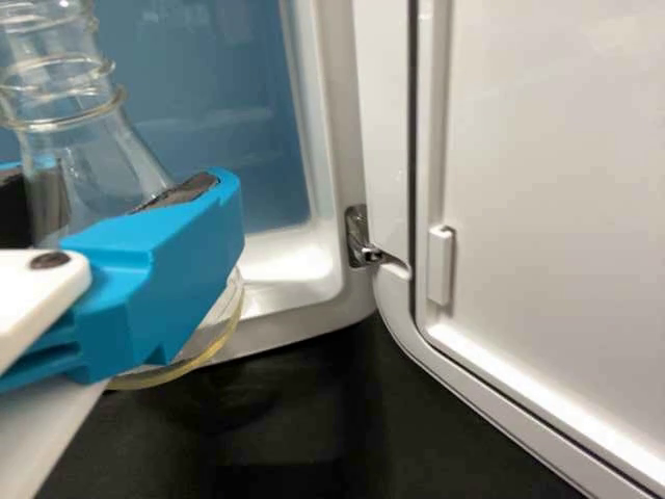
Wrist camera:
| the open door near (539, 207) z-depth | 0.137 m |
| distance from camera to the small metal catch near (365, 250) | 0.206 m |
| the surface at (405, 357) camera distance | 0.226 m |
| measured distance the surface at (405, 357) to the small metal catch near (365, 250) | 0.061 m |
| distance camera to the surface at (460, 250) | 0.169 m |
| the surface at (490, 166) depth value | 0.145 m |
